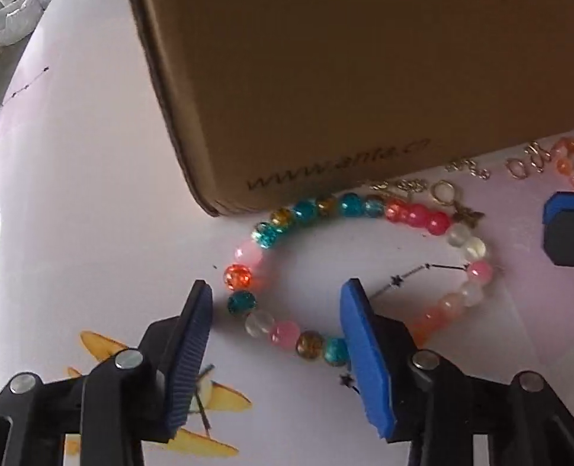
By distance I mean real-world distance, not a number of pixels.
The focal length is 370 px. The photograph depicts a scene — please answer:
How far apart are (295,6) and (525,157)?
0.16m

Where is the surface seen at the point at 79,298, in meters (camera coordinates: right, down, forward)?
(-0.083, 0.028, 0.130)

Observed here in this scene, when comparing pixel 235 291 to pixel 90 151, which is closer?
pixel 235 291

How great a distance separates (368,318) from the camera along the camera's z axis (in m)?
0.10

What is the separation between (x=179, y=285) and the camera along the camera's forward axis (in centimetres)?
13.5

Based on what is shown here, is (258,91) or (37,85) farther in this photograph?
(37,85)

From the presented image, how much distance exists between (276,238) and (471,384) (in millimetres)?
92

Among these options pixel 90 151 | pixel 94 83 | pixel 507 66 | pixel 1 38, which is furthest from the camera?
pixel 1 38

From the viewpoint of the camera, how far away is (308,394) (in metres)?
0.12

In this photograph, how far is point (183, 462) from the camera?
103 mm

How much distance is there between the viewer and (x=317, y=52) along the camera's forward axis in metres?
0.08

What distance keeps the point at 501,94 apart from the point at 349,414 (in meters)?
0.13

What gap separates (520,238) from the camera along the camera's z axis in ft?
0.48

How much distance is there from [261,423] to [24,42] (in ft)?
5.54

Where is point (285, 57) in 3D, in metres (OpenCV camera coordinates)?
(0.000, -0.043, 0.082)

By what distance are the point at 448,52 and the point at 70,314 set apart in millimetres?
165

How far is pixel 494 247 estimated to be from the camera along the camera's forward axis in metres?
0.14

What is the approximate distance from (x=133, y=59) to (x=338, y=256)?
17.9cm

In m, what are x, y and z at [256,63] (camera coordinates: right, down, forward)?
(-0.007, -0.041, 0.081)

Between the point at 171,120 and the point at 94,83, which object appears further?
the point at 94,83

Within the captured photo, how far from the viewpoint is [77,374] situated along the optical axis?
0.12m

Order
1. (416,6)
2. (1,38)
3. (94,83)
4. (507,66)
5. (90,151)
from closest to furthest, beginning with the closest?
(416,6)
(507,66)
(90,151)
(94,83)
(1,38)

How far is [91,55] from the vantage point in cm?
20.7
